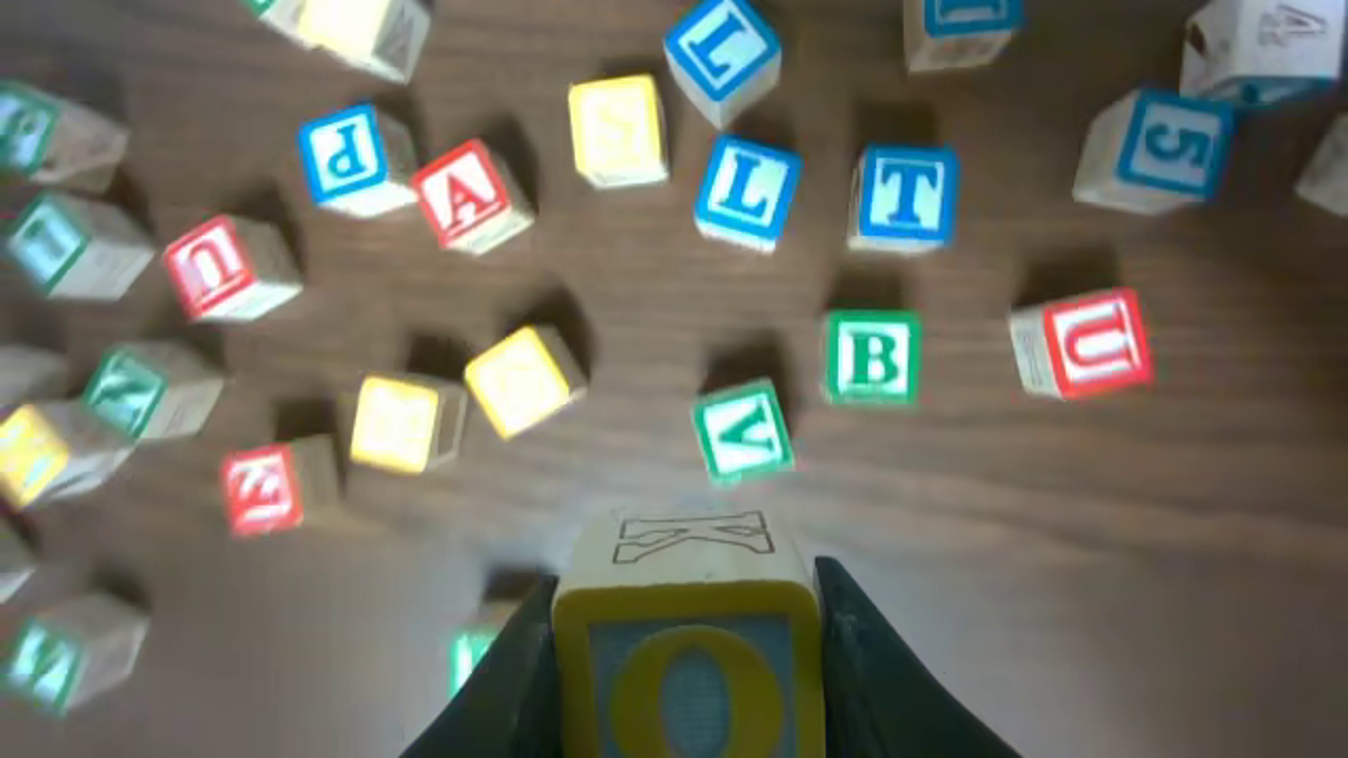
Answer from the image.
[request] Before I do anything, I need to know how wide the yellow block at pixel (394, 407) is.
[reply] 0.031 meters
